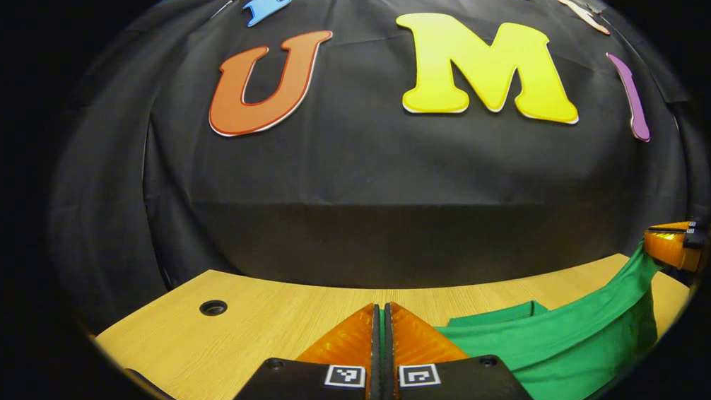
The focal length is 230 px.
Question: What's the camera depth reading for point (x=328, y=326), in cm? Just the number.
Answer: 26.0

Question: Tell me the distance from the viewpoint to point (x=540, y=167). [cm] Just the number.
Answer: 27.5

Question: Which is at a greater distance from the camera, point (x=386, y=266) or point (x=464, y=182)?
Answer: point (x=386, y=266)

